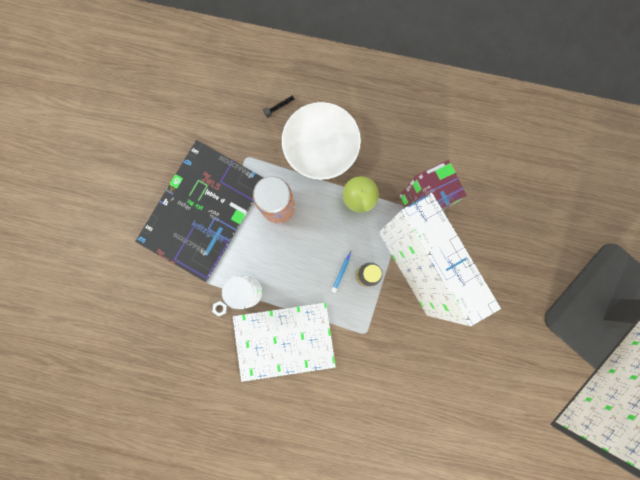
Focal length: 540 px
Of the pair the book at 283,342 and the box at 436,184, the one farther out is the book.
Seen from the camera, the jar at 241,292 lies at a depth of 957 millimeters.
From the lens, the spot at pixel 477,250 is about 1085 millimeters away.
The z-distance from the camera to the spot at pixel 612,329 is 1060 millimeters.
